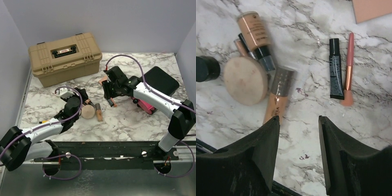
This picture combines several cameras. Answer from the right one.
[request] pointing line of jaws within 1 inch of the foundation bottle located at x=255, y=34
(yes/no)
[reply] no
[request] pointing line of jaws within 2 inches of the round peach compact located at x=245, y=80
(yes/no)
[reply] no
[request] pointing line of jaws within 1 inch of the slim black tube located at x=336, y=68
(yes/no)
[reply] no
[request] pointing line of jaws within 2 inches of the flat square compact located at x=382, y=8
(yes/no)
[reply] no
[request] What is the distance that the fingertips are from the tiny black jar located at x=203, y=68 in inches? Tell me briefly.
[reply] roughly 9.0 inches
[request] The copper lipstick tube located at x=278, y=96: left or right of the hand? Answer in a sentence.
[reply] For the copper lipstick tube located at x=278, y=96, it's left.
